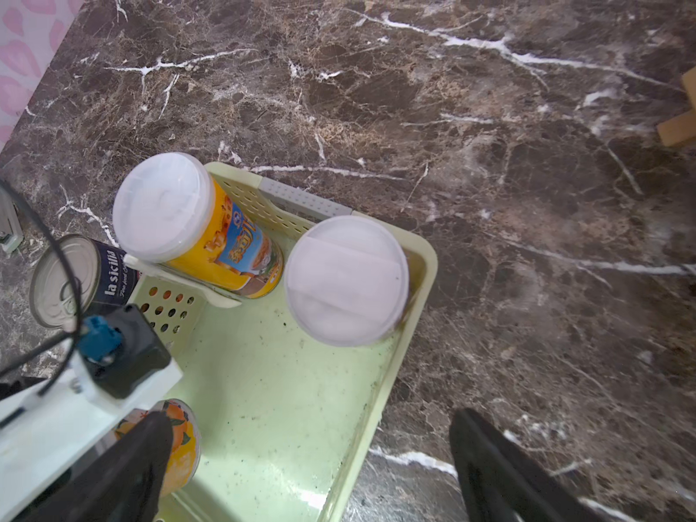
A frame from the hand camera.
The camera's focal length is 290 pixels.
the basket at pixel (285, 397) depth along approach from the gripper tips	0.125 meters.
the yellow can at pixel (181, 225) depth along approach from the gripper tips	0.095 meters.
the yellow can at pixel (181, 225) offset left or right of the fingertips	0.073 meters to the left.
lateral move to align with the basket at pixel (285, 397)	0.021 meters to the left.
wrist image vertical delta from the tool axis to the yellow can at pixel (181, 225)	0.030 meters up.
